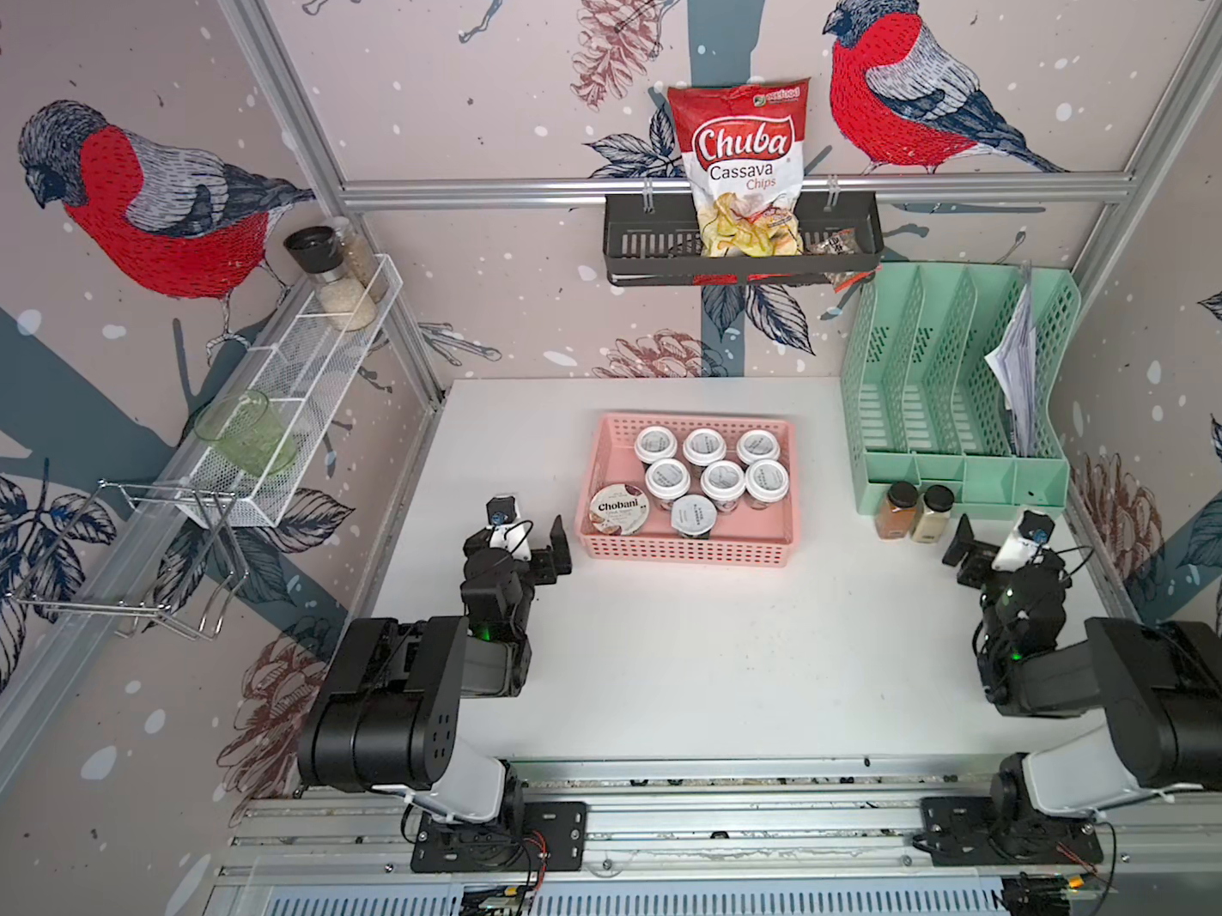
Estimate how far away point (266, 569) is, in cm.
82.7
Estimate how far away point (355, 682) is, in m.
0.476
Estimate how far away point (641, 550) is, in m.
0.960
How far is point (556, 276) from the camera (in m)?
1.103
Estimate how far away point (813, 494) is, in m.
1.063
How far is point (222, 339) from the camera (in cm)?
76.2
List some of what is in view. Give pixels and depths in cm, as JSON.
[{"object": "Chobani yogurt cup", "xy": [619, 509], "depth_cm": 99.4}, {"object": "orange spice bottle", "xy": [890, 524], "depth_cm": 97.7}, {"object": "pink plastic basket", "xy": [665, 488], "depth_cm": 99.7}, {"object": "black lid spice jar", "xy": [319, 249], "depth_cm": 79.6}, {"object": "wire rack hanger", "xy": [171, 556], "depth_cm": 68.5}, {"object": "green glass cup", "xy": [244, 424], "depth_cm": 70.3}]
